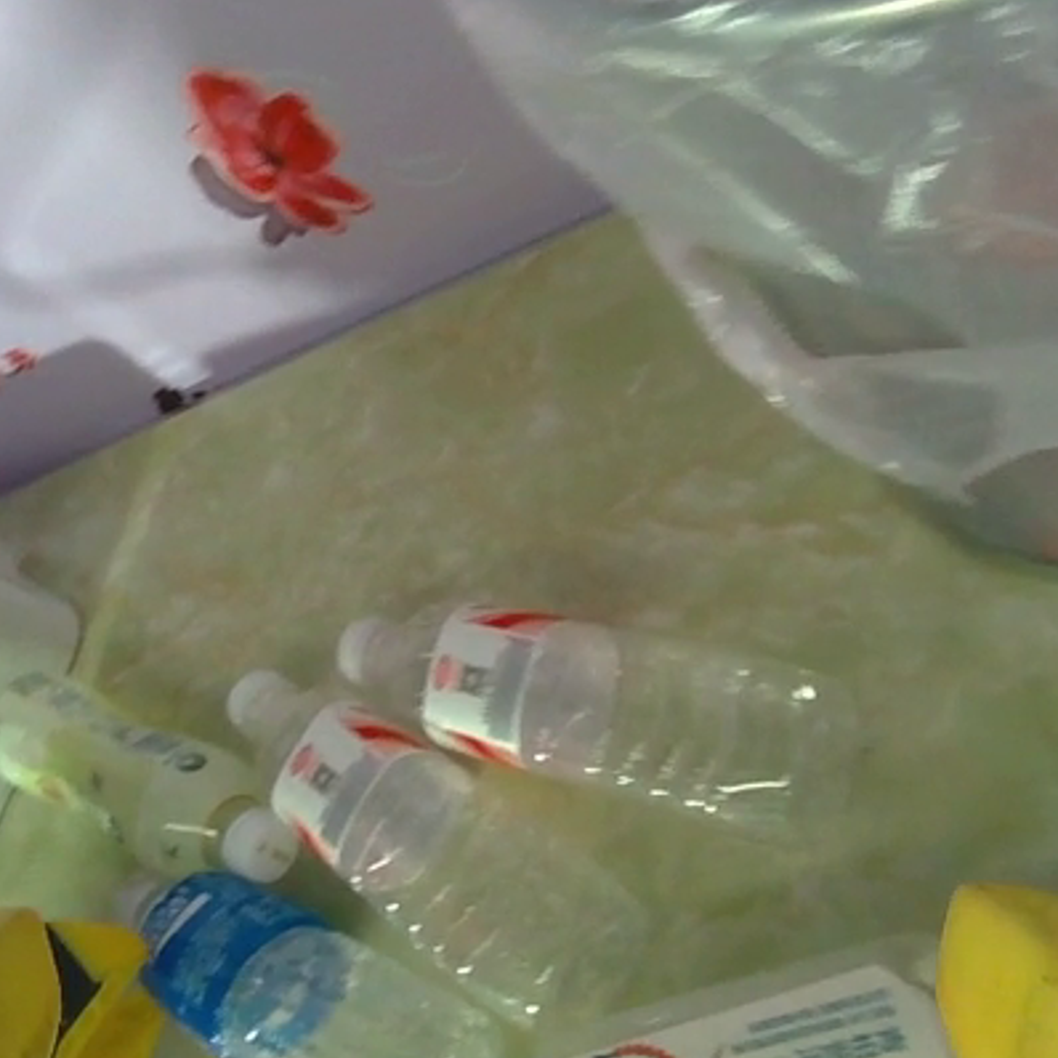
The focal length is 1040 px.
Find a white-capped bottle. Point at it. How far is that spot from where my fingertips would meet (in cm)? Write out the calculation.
Where the fingertips would meet: at (494, 946), depth ≈ 9.3 cm
White-capped bottle: at (501, 899), depth ≈ 42.5 cm
Ahead = object depth − fingertip depth = 42.5 − 9.3 = 33.2 cm
Right of the fingertips ≈ 0.9 cm
Down from the fingertips ≈ 11.1 cm
Distance = √(ahead² + right² + down²) = √(33.2² + 0.9² + 11.1²) = 35.0 cm
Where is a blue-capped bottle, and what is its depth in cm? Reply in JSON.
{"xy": [370, 1051], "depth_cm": 38.9}
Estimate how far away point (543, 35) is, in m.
0.178
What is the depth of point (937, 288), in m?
0.175
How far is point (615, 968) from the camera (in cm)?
38.9
